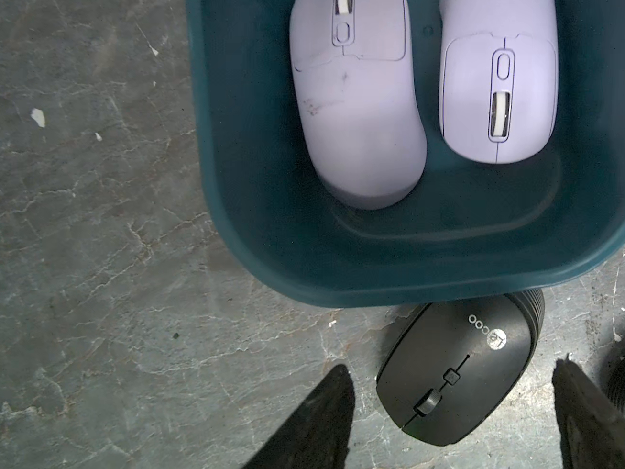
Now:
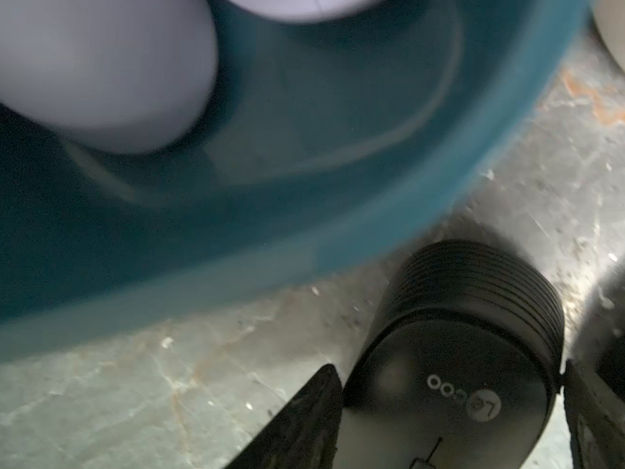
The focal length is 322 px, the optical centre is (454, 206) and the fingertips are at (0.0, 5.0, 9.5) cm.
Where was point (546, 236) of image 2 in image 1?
[585, 290]
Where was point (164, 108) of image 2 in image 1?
[394, 191]
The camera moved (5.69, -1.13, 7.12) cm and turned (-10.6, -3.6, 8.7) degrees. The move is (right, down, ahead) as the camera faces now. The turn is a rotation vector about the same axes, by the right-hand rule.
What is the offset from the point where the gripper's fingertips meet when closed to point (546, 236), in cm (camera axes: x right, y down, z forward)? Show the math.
Same point in image 1: (585, 290)
Lens distortion: small
Without the rotation = (585, 290) rotated by (10.6, 3.6, -8.7) degrees = (612, 208)
Parallax in x = 612 − 546 = 66 px
Pixels from centre = 612 − 454 = 158 px
Depth = (focal length × move right − pixels from centre × move ahead) ÷ parallax = (322 × 5.69 − 158 × 7.12) ÷ 66 = (1832.18 − 1124.96) ÷ 66 = 707.22 ÷ 66 = 10.7 cm
Right of the camera = (x − centre x) × depth ÷ focal length = (546 − 454) × 10.7 ÷ 322 = 3.1 cm
Down from the camera = (y − centre y) × depth ÷ focal length = (236 − 206) × 10.7 ÷ 322 = 1.0 cm
From the fingertips = (right, down, depth) − fingertips = (3.1, 1.0, 10.7) − (0.0, 5.0, 9.5) = (3.1, -4.0, 1.2) cm
Is that point where the fingertips would close? no
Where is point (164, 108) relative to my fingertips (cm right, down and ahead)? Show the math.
Same point in image 1: (394, 191)
Lens distortion: small
Without the rotation = (394, 191) rotated by (10.6, 3.6, -8.7) degrees = (407, 139)
Parallax in x = 407 − 164 = 243 px
Pixels from centre = 407 − 454 = -47 px
Depth = (focal length × move right − pixels from centre × move ahead) ÷ parallax = (322 × 5.69 − (-47) × 7.12) ÷ 243 = (1832.18 − (-334.64)) ÷ 243 = 2166.82 ÷ 243 = 8.9 cm
Right of the camera ≈ -8.0 cm
Down from the camera ≈ -2.5 cm
From the fingertips = (right, down, depth) − fingertips = (-8.0, -2.5, 8.9) − (0.0, 5.0, 9.5) = (-8.0, -7.5, -0.6) cm
Is that point where the fingertips would close? no
